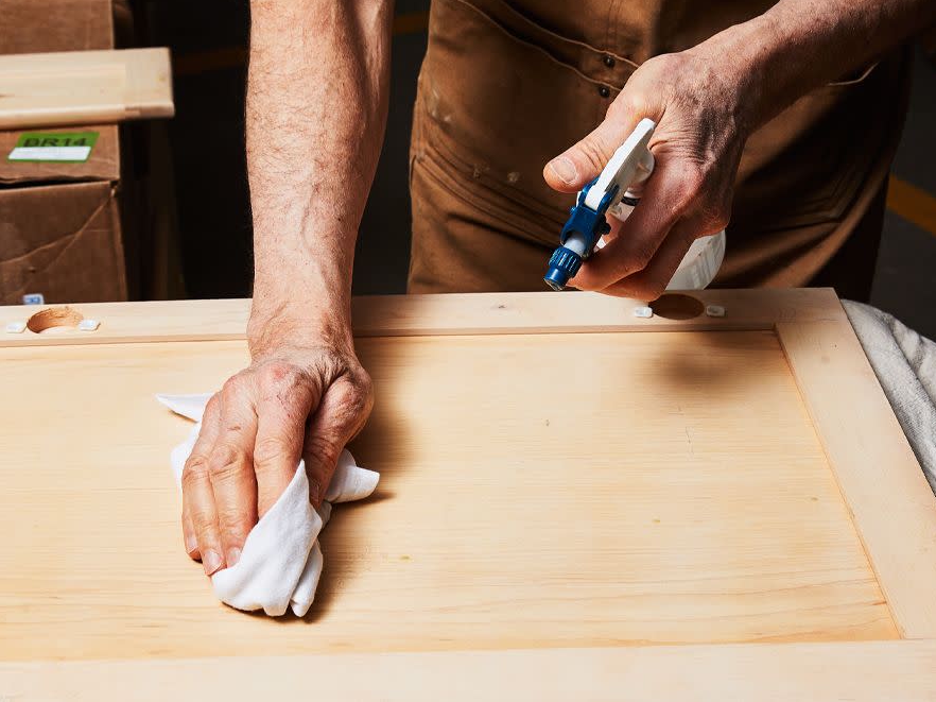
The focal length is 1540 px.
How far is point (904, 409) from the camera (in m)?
1.129
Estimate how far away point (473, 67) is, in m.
1.374
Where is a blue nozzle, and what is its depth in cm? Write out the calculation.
Location: (578, 237)
Edges: (553, 288), (616, 185)
Apparent size = sqrt((616 - 553)^2 + (288 - 185)^2) = 121 px
Real size ≈ 8.0 cm
Depth = focal length * real size / apparent size = 1540 * 8.0 / 121 = 101.8 cm
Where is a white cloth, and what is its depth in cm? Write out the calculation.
Location: (278, 532)
Edges: (208, 394), (308, 609)
Apparent size = sqrt((308 - 208)^2 + (609 - 394)^2) = 237 px
Real size ≈ 15.0 cm
Depth = focal length * real size / apparent size = 1540 * 15.0 / 237 = 97.5 cm
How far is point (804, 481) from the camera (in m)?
1.061
